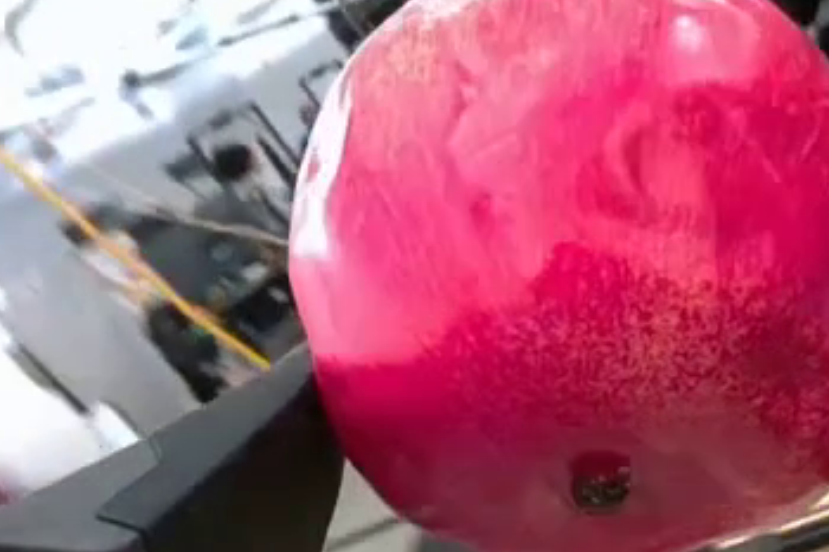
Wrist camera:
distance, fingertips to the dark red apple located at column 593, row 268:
0.04m
